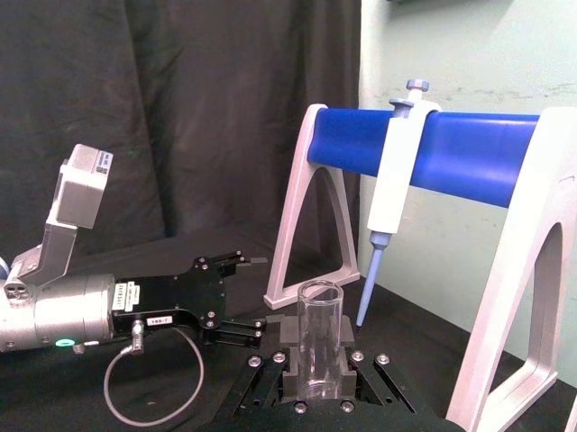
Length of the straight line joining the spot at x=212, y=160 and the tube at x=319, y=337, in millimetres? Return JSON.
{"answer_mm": 661}
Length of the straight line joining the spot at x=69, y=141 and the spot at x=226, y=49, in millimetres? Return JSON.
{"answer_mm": 337}
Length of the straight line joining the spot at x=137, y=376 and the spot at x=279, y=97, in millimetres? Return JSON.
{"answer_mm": 606}
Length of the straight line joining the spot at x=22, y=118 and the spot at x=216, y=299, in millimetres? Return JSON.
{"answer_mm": 481}
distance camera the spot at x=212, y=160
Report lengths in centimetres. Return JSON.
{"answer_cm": 75.3}
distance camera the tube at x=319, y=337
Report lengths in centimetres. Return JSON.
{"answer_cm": 13.6}
